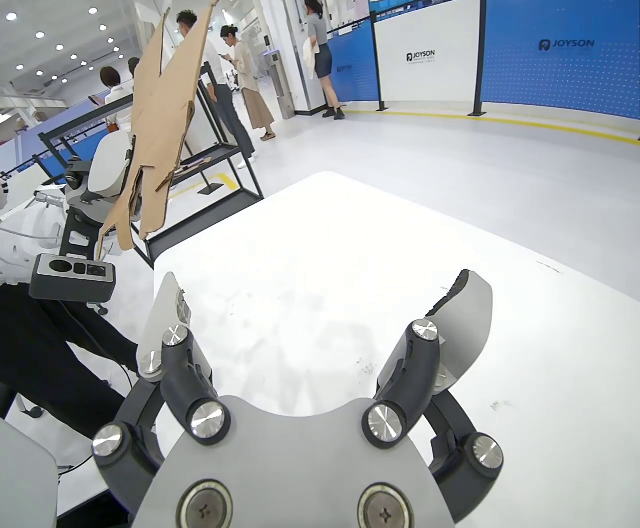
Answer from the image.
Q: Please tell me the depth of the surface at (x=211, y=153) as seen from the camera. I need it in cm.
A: The surface at (x=211, y=153) sits about 134.8 centimeters away.
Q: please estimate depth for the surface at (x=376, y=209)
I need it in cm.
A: Looks like 53.3 centimeters.
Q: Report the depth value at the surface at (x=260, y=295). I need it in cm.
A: I'd say 44.3 centimeters.
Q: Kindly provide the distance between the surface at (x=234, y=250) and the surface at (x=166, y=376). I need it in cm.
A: Roughly 51.6 centimeters.
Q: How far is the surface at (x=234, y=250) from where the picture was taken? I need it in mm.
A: The depth is 571 millimeters.
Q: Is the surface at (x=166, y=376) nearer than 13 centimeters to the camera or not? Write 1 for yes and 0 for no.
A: 1
